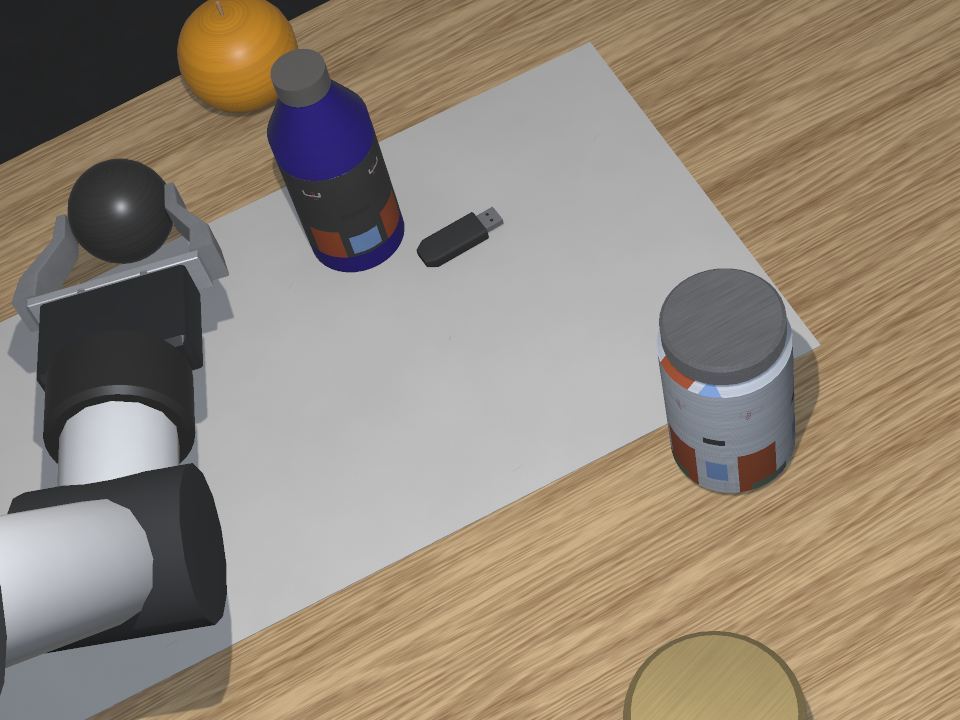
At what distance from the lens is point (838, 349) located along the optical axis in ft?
3.07

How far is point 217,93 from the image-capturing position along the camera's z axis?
3.492 feet

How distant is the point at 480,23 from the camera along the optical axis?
111.5 centimetres

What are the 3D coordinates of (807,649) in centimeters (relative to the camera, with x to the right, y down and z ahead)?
(16.0, 14.2, 84.4)

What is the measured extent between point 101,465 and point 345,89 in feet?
0.91

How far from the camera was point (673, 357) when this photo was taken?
81.3cm

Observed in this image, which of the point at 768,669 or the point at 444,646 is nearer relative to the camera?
the point at 768,669

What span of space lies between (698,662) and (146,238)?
36.4cm

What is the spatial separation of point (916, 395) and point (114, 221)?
0.43m

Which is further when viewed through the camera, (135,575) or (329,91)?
(329,91)

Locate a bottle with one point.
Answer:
[332, 165]

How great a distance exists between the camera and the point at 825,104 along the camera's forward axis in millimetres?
1031

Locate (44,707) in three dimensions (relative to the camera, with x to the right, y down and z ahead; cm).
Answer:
(-22.6, 18.0, 89.5)

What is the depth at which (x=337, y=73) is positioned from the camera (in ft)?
3.65

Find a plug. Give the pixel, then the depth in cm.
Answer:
[458, 237], 100.9 cm

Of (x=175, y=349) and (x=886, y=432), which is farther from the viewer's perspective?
(x=886, y=432)

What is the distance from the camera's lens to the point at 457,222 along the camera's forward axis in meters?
1.02

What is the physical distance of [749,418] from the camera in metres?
0.83

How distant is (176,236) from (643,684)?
1.401 feet
